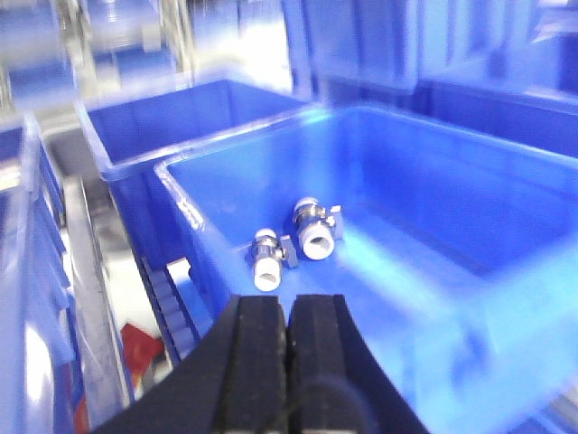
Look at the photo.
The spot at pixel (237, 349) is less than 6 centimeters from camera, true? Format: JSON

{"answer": false}

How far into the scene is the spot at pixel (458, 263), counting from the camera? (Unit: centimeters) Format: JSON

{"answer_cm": 52.3}

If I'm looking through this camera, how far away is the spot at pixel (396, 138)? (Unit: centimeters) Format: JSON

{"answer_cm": 59.6}

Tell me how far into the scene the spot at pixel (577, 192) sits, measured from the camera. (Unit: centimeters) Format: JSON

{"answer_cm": 40.0}

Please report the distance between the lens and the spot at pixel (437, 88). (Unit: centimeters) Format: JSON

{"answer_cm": 69.5}

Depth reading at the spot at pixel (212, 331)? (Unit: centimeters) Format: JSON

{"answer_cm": 10.0}

